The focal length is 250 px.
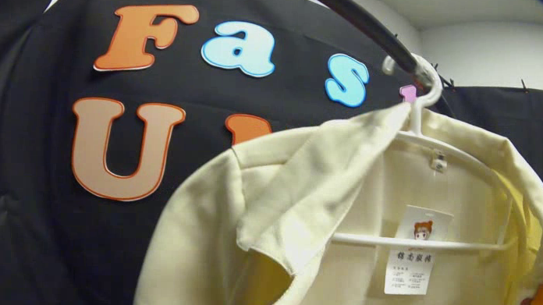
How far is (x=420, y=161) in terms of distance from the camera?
0.180 meters

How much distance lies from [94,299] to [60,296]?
150mm

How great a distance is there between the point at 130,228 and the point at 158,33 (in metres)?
0.662

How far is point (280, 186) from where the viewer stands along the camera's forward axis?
15.0cm

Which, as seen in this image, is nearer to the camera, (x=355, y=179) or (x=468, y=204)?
(x=355, y=179)

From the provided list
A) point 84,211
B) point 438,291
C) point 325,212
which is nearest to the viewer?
point 325,212

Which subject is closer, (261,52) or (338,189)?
(338,189)

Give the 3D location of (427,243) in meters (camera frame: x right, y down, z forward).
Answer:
(0.132, 0.079, 0.166)

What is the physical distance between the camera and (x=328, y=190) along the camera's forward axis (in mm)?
134

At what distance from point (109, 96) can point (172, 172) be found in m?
0.311

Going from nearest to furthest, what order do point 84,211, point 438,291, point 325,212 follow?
point 325,212, point 438,291, point 84,211

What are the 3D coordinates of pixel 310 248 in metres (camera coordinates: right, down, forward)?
(0.020, 0.054, 0.117)

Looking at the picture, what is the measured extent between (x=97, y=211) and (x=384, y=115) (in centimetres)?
70.6

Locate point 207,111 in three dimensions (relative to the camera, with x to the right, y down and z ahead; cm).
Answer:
(-17.3, -13.2, 66.9)

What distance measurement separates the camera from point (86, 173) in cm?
53.8

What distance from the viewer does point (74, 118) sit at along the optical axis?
20.93 inches

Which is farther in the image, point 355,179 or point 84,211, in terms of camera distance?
point 84,211

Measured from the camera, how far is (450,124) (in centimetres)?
18.0

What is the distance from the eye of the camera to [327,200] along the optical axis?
0.431ft

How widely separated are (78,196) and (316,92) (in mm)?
808

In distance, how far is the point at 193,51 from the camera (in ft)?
2.198

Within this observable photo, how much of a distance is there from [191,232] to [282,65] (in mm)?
730

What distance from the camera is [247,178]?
166 millimetres
